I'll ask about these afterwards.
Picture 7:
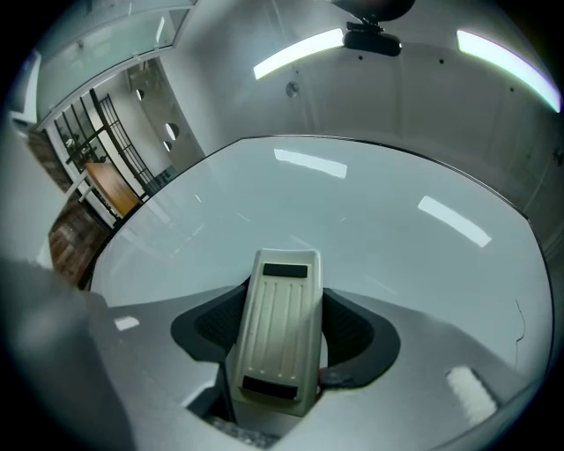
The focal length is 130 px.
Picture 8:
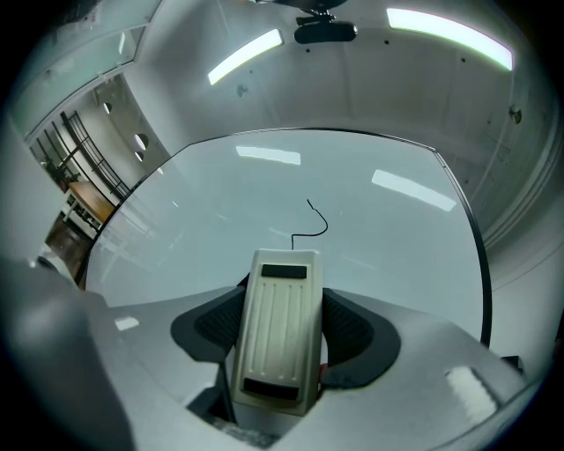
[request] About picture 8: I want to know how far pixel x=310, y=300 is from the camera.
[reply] ~74 millimetres
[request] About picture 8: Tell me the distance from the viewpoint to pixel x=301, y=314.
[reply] ~71 millimetres
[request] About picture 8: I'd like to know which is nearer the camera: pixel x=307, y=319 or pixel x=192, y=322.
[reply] pixel x=192, y=322
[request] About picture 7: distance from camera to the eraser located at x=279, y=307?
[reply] ~74 millimetres
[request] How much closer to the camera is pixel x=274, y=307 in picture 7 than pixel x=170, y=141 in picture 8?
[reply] 1785 millimetres
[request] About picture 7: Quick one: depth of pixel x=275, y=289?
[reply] ~81 millimetres
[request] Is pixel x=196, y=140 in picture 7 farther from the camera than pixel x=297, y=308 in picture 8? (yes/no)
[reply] yes
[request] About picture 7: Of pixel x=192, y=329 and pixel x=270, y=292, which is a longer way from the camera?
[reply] pixel x=270, y=292
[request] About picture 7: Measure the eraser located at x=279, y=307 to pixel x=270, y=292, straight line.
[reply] ~11 millimetres
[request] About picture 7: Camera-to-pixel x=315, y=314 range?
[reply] ~70 millimetres
